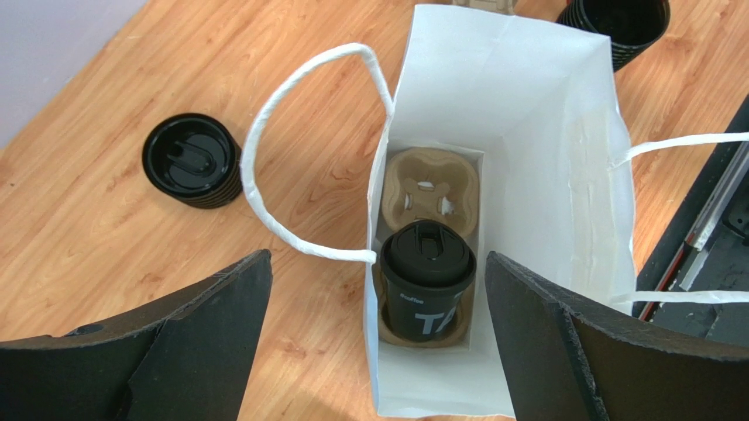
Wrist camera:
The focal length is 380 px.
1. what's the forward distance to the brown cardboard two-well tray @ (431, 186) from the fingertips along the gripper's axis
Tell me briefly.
Around 24.4 centimetres to go.
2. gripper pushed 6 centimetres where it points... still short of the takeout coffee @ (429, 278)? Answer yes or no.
yes
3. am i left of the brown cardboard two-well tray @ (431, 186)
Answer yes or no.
yes
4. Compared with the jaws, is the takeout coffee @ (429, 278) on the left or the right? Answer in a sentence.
I'd say right.
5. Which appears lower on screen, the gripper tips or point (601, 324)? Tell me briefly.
In the 2D image, point (601, 324) appears lower than the gripper tips.
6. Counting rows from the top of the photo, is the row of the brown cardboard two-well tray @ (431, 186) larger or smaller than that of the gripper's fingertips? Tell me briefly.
The row number is smaller for the brown cardboard two-well tray @ (431, 186).
